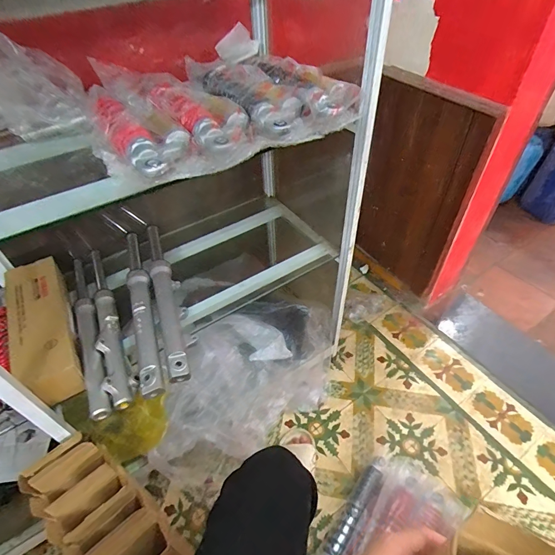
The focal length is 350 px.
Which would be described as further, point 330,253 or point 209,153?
point 330,253

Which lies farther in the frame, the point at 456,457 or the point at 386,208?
the point at 386,208

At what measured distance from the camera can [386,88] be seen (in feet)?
3.259

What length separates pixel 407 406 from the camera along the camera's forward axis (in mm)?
1118

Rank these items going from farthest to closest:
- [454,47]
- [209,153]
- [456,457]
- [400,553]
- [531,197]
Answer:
[531,197] > [456,457] > [454,47] > [209,153] > [400,553]

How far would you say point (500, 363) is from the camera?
1.232 m

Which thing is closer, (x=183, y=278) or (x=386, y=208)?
(x=183, y=278)

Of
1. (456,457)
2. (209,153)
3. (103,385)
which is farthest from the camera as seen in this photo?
(456,457)

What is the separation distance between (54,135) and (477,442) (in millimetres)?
1311

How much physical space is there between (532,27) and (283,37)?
0.537 metres

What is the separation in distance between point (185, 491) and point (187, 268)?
2.041 ft

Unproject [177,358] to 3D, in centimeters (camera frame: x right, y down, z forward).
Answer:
(-19.6, 16.0, 69.0)

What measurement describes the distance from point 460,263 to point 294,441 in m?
0.871

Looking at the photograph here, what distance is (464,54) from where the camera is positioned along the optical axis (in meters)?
0.884

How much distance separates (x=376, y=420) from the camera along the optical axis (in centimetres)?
108.9

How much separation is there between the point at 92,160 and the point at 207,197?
33.0 centimetres

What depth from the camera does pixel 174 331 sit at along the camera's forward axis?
75.3 cm

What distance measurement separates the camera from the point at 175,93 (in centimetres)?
60.9

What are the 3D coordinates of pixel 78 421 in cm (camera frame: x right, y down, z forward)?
(-48.0, 34.7, 84.8)

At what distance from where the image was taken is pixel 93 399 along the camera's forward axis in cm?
62.5

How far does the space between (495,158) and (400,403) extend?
0.771 metres

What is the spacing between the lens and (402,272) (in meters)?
1.317

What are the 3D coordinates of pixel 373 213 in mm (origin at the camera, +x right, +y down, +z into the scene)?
(359, -238, 1312)
